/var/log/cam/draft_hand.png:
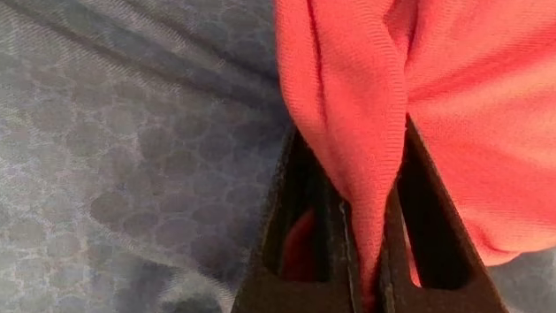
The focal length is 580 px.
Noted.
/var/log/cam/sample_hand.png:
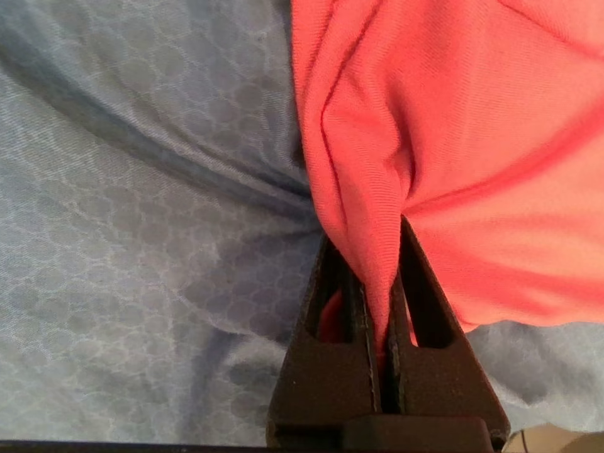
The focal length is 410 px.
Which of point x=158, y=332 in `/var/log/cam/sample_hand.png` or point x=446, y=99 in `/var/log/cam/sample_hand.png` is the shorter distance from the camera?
point x=446, y=99 in `/var/log/cam/sample_hand.png`
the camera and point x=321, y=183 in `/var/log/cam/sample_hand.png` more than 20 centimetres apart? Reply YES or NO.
NO
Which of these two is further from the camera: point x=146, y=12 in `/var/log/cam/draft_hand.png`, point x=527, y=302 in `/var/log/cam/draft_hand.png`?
point x=527, y=302 in `/var/log/cam/draft_hand.png`
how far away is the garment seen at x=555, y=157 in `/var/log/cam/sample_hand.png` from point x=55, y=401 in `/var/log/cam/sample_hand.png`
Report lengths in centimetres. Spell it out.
eighteen centimetres
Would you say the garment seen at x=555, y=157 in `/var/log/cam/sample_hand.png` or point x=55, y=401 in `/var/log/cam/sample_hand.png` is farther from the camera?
point x=55, y=401 in `/var/log/cam/sample_hand.png`
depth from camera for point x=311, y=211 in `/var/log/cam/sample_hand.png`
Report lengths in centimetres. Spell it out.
twelve centimetres
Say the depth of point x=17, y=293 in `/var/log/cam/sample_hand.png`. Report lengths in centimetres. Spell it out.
twelve centimetres
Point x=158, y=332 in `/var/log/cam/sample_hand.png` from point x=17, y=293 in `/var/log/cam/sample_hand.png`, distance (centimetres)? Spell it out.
four centimetres
